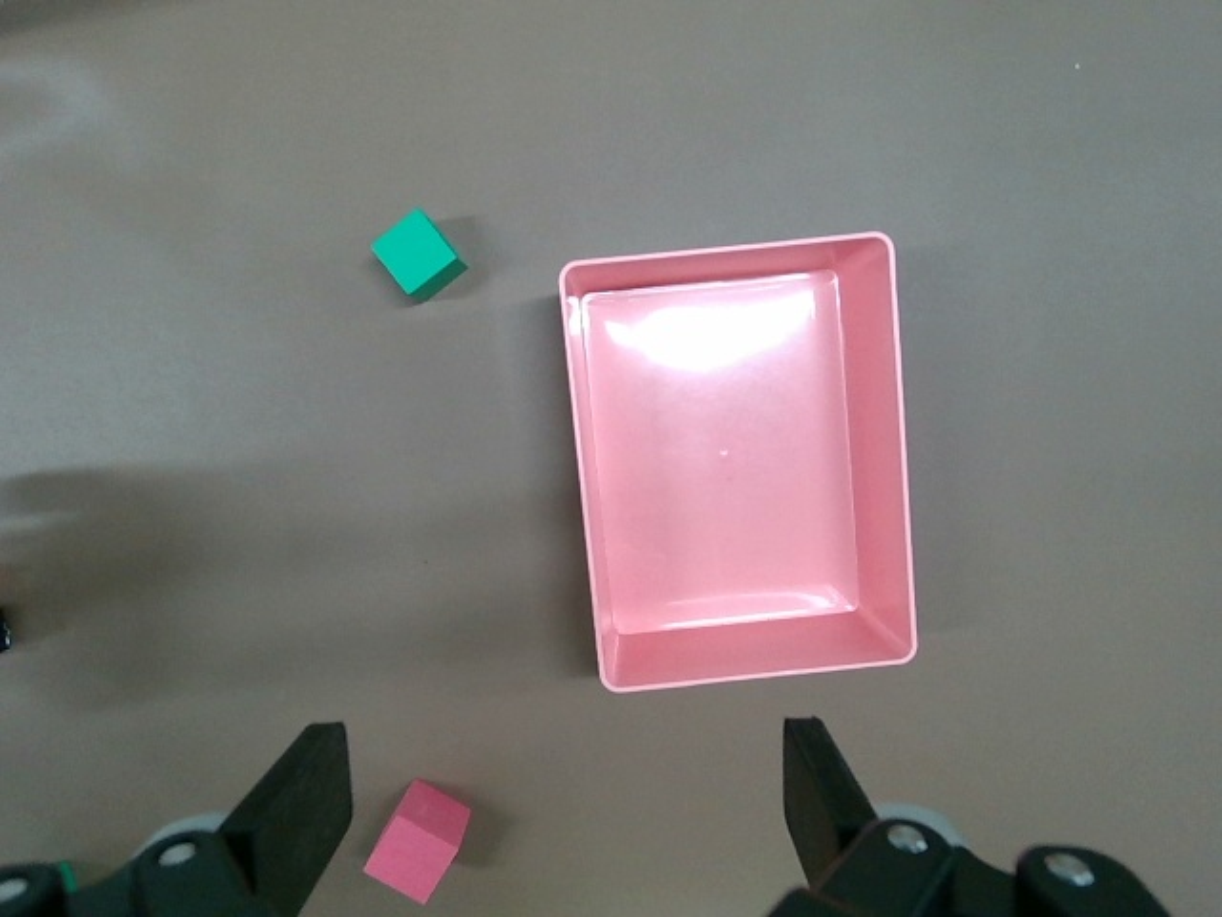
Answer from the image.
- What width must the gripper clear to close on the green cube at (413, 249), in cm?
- For the green cube at (413, 249), the width is 5.1 cm.
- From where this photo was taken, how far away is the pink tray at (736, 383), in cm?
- The camera is separated from the pink tray at (736, 383) by 63.0 cm.
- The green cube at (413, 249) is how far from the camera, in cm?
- The green cube at (413, 249) lies at roughly 57.4 cm from the camera.
